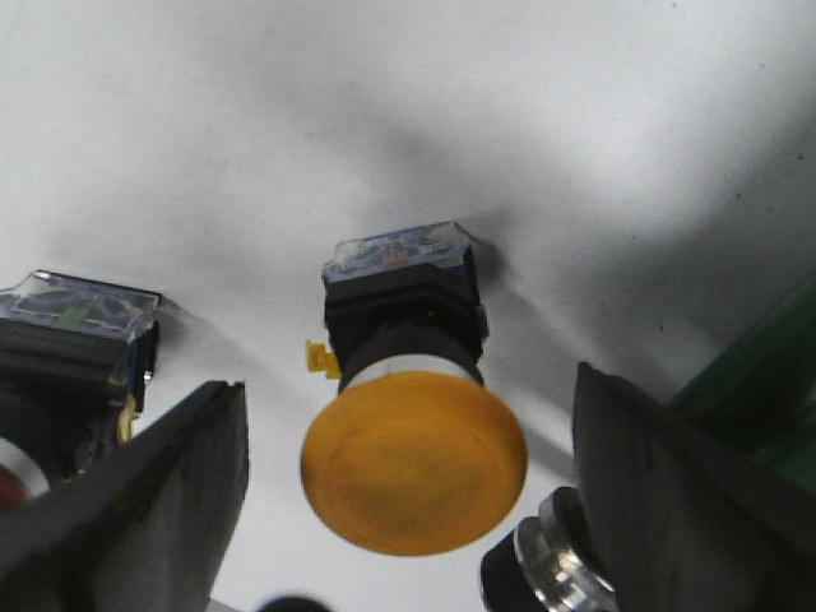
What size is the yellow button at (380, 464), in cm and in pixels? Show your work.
True size: about 3.7 cm
Edges: (301, 464), (525, 464)
Apparent size = 525 - 301 = 224 px
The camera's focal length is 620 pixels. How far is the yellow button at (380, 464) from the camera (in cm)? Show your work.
Distance = focal length * true size / apparent size = 620 * 3.7 / 224 = 10.2 cm
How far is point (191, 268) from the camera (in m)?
0.17
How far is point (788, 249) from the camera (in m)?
0.17
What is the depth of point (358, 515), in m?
0.11
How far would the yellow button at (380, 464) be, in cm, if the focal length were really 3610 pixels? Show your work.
Distance = focal length * true size / apparent size = 3610 * 3.7 / 224 = 59.6 cm
